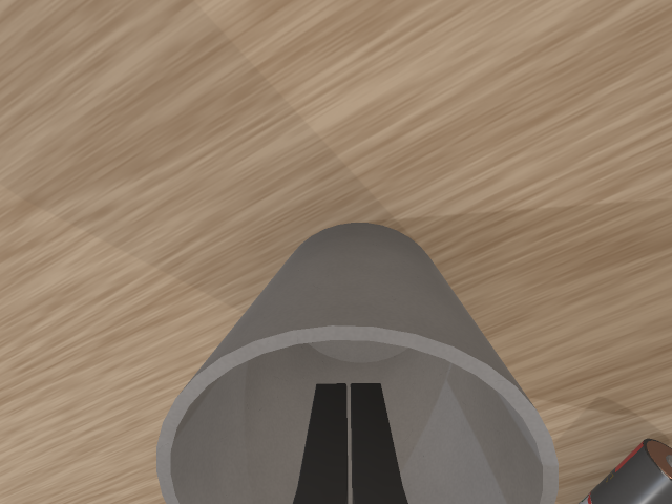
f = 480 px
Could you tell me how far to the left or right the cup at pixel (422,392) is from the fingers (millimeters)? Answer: 25 millimeters right
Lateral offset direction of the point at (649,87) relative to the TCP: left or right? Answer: right
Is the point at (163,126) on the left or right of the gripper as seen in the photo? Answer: left
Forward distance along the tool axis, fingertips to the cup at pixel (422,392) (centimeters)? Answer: 3.2 centimeters
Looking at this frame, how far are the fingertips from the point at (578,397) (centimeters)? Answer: 11.3 centimeters
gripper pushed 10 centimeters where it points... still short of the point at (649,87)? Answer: no
